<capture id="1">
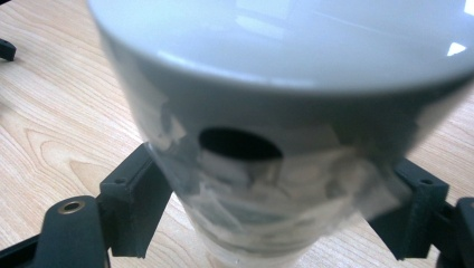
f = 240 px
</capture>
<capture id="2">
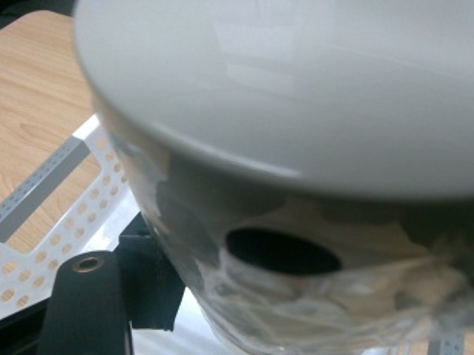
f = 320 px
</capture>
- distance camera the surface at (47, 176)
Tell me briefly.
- Close to 21.9 centimeters.
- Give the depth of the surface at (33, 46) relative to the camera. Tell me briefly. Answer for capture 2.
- Somewhere near 42.9 centimeters.
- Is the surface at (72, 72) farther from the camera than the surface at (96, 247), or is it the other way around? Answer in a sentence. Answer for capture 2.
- It's the surface at (72, 72).
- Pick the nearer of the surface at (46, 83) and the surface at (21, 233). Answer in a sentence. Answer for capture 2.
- The surface at (21, 233) is closer.
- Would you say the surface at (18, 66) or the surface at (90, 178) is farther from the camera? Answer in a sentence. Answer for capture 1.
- The surface at (18, 66) is further.
